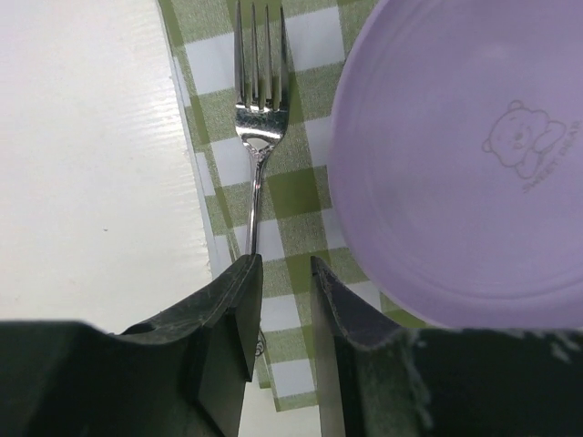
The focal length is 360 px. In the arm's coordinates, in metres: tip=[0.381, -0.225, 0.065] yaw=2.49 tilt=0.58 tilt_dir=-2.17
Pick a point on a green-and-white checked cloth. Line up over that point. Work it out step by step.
Green-and-white checked cloth: at (298, 227)
Going straight down, the gripper lands at: (291, 223)
Gap right in the image ≈ 0.003 m
Gap up in the image ≈ -0.003 m
Image right, in the arm's axes = (cos(yaw), sin(yaw)) = (cos(2.49), sin(2.49)) = (-0.795, 0.606)
Image up, in the arm's axes = (-sin(yaw), cos(yaw)) = (-0.606, -0.795)
Move = gap right · image right + gap up · image up = 0.003 · (-0.795, 0.606) + (-0.003) · (-0.606, -0.795) = (-0.001, 0.004) m
New position = tip + move = (0.381, -0.225) + (-0.001, 0.004) = (0.380, -0.221) m
Distance to move = √((-0.001)² + 0.004²) = 0.004 m
Lined up before moving (within 0.02 m)? 0.004 < 0.02, so yes
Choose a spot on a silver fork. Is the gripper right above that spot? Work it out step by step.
Silver fork: at (260, 122)
Going straight down, the gripper lands at: (291, 223)
Gap right in the image ≈ -0.016 m
Gap up in the image ≈ 0.054 m
Image right, in the arm's axes = (cos(yaw), sin(yaw)) = (cos(2.49), sin(2.49)) = (-0.795, 0.606)
Image up, in the arm's axes = (-sin(yaw), cos(yaw)) = (-0.606, -0.795)
Move = gap right · image right + gap up · image up = -0.016 · (-0.795, 0.606) + 0.054 · (-0.606, -0.795) = (-0.020, -0.053) m
New position = tip + move = (0.381, -0.225) + (-0.020, -0.053) = (0.361, -0.278) m
Distance to move = √((-0.020)² + (-0.053)²) = 0.057 m
Lined up (within 0.02 m)? 0.057 ≥ 0.02, so no
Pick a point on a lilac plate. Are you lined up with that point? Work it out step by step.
Lilac plate: at (456, 164)
Going straight down, the gripper lands at: (291, 223)
Gap right in the image ≈ 0.085 m
Gap up in the image ≈ 0.034 m
Image right, in the arm's axes = (cos(yaw), sin(yaw)) = (cos(2.49), sin(2.49)) = (-0.795, 0.606)
Image up, in the arm's axes = (-sin(yaw), cos(yaw)) = (-0.606, -0.795)
Move = gap right · image right + gap up · image up = 0.085 · (-0.795, 0.606) + 0.034 · (-0.606, -0.795) = (-0.088, 0.024) m
New position = tip + move = (0.381, -0.225) + (-0.088, 0.024) = (0.293, -0.201) m
Distance to move = √((-0.088)² + 0.024²) = 0.091 m
Lined up (within 0.02 m)? 0.091 ≥ 0.02, so no
